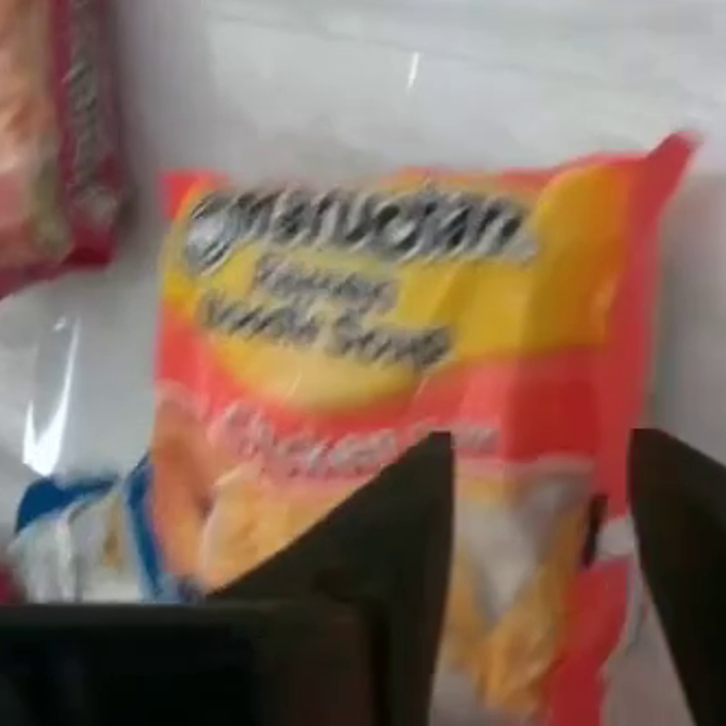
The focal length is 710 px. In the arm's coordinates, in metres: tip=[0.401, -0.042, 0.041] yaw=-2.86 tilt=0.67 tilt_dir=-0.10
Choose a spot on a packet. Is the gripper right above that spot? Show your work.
Packet: pixel (9, 180)
Spot straight below the gripper: (599, 430)
Gap right in the image ≈ -0.185 m
Gap up in the image ≈ 0.052 m
Image right, in the arm's axes = (cos(yaw), sin(yaw)) = (cos(-2.86), sin(-2.86)) = (-0.961, -0.278)
Image up, in the arm's axes = (-sin(yaw), cos(yaw)) = (0.278, -0.961)
Move = gap right · image right + gap up · image up = -0.185 · (-0.961, -0.278) + 0.052 · (0.278, -0.961) = (0.192, 0.001) m
Target = tip + move = (0.401, -0.042) + (0.192, 0.001) = (0.593, -0.041) m
Length of the move = √(0.192² + 0.001²) = 0.192 m
Lined up (within 0.02 m)? 0.192 ≥ 0.02, so no
